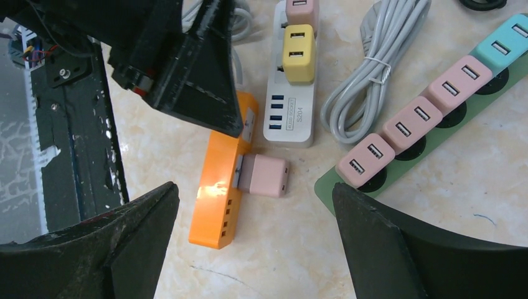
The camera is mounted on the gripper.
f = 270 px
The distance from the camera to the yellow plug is 23 centimeters.
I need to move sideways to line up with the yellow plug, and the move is 4 centimeters right.
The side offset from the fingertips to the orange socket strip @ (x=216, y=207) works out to 4 centimeters left.
